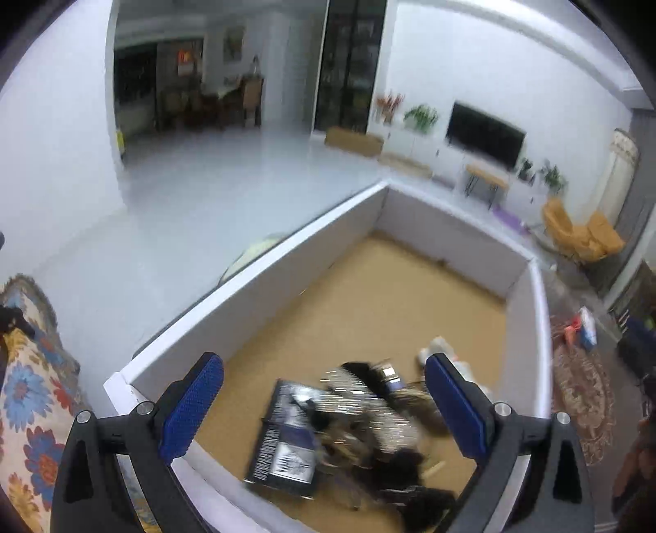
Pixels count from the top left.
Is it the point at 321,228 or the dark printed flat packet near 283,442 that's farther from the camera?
The point at 321,228
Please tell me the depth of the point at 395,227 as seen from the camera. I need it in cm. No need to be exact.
43 cm
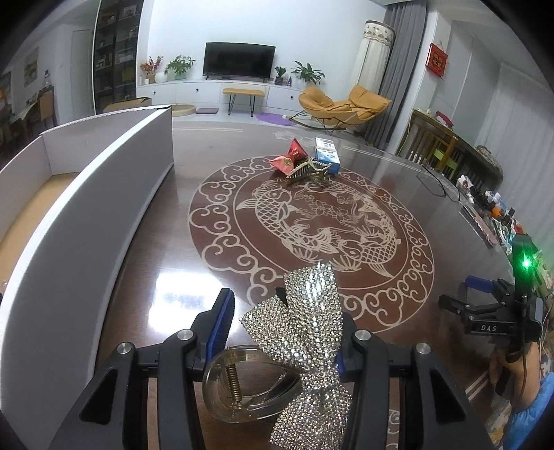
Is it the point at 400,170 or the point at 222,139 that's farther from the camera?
The point at 400,170
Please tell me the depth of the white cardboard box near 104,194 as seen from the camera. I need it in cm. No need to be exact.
13 cm
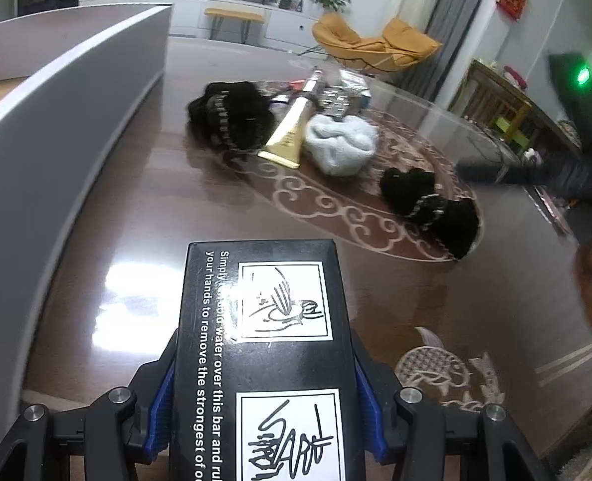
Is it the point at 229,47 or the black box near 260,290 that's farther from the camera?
The point at 229,47
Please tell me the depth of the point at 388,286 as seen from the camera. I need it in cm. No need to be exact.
21 cm
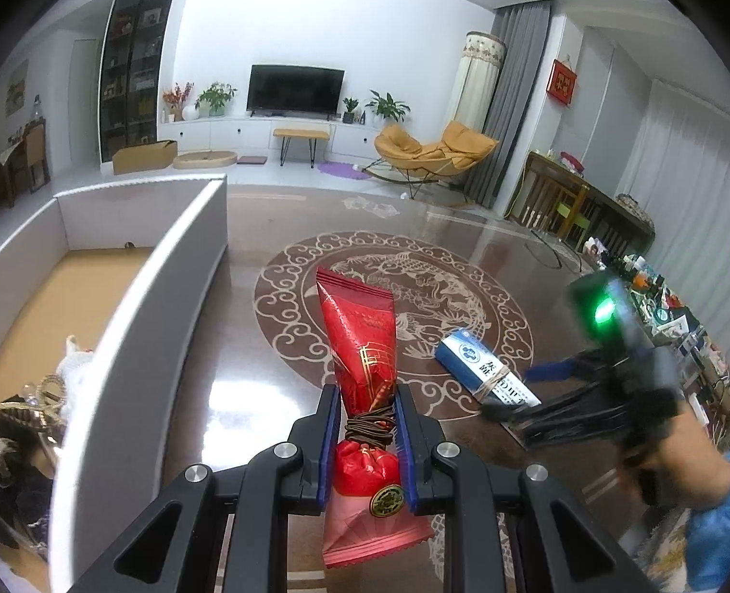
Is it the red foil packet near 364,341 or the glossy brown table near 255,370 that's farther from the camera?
The glossy brown table
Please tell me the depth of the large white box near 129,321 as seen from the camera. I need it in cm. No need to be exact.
13 cm
